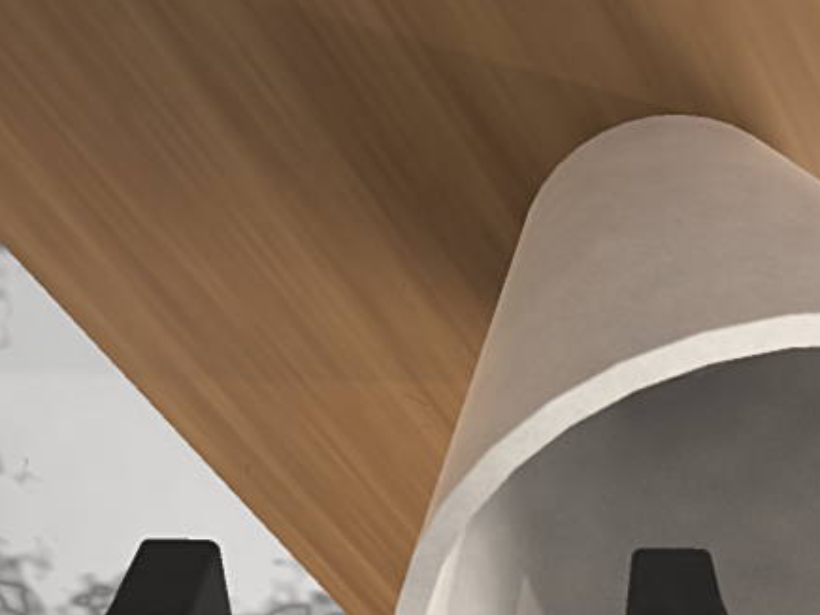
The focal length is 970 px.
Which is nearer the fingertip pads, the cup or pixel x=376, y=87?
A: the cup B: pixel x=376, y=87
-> A
